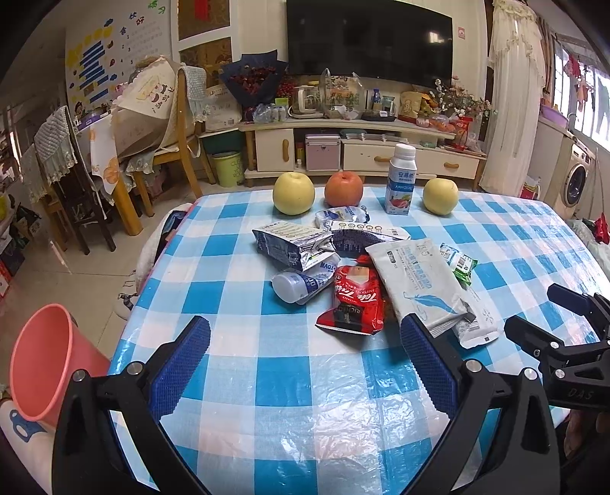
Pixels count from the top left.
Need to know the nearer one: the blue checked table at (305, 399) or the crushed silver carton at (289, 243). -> The blue checked table.
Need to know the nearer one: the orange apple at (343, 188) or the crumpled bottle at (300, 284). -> The crumpled bottle.
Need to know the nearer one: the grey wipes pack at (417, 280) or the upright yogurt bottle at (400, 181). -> The grey wipes pack.
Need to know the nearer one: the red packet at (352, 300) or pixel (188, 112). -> The red packet at (352, 300).
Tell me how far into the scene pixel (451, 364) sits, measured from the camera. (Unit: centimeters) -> 6.6 cm.
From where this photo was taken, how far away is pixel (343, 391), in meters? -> 0.201 m.
